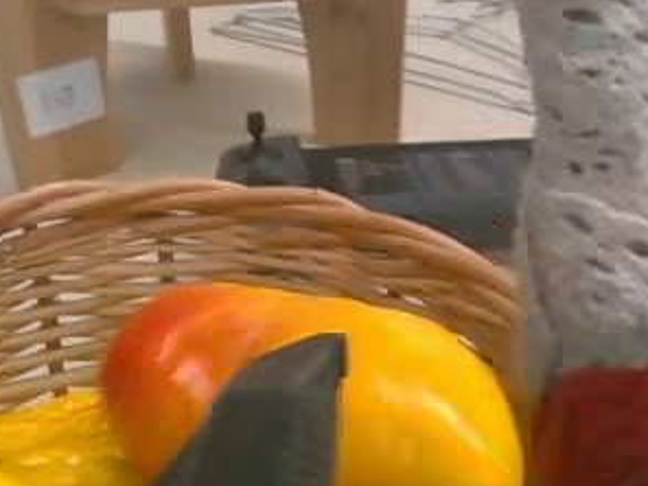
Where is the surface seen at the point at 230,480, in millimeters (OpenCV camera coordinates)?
(-7, 19, 69)

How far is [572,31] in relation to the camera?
0.082 meters

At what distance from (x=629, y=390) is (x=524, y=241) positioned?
0.017 metres

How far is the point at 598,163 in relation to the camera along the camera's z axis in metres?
0.079

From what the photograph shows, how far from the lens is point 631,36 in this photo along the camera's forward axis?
0.082 meters

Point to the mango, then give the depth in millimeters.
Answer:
[419, 445], 172 millimeters

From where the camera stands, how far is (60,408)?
213mm

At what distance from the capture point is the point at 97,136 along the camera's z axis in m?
0.489

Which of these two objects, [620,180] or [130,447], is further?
[130,447]

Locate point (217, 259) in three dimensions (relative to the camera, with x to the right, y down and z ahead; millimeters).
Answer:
(-30, 5, 256)

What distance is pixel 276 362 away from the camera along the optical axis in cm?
8.7

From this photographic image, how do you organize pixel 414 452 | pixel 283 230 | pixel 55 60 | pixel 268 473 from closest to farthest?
pixel 268 473 < pixel 414 452 < pixel 283 230 < pixel 55 60

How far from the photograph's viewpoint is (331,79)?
1.651 ft

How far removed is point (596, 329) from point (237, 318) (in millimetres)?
126

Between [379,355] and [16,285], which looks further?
[16,285]

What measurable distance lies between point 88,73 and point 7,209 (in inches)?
9.61

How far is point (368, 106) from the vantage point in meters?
0.512
